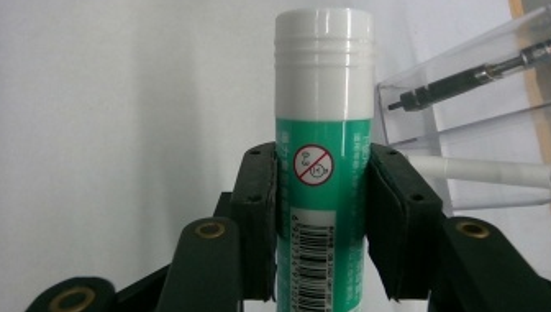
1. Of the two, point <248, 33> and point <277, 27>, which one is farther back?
Looks like point <248, 33>.
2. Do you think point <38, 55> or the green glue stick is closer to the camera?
The green glue stick is closer.
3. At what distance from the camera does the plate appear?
I can't answer that: there isn't a plate in the photo.
